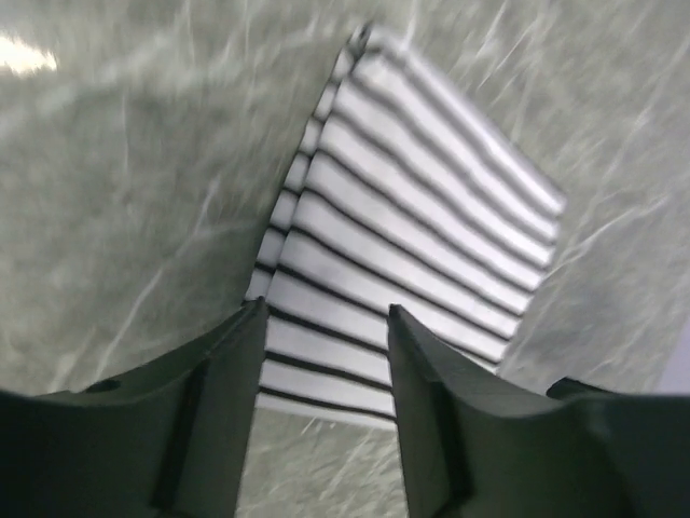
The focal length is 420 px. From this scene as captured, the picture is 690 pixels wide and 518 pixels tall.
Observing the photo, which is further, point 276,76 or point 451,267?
point 451,267

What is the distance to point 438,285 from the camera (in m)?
0.253

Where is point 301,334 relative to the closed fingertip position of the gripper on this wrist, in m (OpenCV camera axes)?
(-0.014, 0.016, 0.047)

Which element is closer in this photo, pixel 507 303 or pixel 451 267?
pixel 451 267

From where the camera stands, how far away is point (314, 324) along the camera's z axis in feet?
0.657

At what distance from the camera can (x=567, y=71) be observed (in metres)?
0.295

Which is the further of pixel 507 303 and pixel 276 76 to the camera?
pixel 507 303

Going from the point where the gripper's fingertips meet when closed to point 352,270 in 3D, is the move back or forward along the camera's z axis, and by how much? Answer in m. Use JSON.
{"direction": "forward", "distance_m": 0.061}

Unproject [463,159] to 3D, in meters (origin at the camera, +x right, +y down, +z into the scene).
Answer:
(0.069, -0.059, 0.242)

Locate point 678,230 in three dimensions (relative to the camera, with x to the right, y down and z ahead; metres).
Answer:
(0.393, -0.037, 0.489)

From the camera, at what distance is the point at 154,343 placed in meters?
0.194

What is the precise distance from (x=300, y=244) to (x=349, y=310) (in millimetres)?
47

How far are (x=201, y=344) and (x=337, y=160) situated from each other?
118mm

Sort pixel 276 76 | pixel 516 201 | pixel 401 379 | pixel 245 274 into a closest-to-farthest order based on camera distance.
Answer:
pixel 401 379 → pixel 276 76 → pixel 245 274 → pixel 516 201

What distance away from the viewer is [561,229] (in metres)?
0.350

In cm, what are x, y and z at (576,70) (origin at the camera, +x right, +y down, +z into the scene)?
(16.7, -13.7, 30.0)

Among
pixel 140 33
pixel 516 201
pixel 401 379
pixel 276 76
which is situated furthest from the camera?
pixel 516 201

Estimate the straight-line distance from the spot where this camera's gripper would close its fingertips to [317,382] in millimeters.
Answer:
75

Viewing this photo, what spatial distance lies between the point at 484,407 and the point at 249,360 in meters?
0.074

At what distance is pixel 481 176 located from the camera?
25.5cm

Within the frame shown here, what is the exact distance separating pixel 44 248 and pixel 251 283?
3.32 inches

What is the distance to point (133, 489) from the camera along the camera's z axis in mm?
62

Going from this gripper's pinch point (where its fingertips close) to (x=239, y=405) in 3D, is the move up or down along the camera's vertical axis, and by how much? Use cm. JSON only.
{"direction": "down", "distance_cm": 2.0}

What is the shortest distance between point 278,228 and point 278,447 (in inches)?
5.43

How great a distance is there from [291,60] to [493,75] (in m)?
0.136

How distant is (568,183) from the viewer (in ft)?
1.104

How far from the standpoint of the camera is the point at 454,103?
234 millimetres
